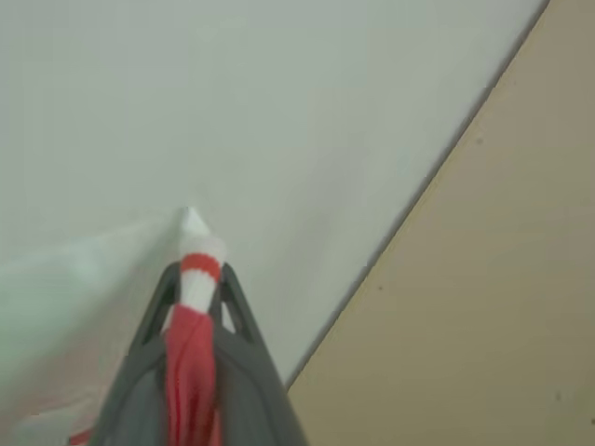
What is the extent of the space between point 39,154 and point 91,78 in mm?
105

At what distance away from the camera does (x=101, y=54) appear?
0.489 metres

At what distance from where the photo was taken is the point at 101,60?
1.612ft

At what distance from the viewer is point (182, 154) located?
0.636 metres

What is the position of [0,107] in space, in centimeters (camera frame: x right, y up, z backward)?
(-29.8, 12.2, -41.3)

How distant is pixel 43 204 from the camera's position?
490mm

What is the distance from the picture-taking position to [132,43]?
0.515 meters

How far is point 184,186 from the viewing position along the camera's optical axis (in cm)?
66.3

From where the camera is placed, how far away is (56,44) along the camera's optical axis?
0.442 m

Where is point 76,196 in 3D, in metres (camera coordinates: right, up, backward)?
(-0.273, 0.035, -0.525)

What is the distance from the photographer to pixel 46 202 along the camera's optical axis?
492 millimetres

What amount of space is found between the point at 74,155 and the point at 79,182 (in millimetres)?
37

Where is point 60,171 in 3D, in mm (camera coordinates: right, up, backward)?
(-277, 64, -496)

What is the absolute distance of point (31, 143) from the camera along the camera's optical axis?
45.3 centimetres
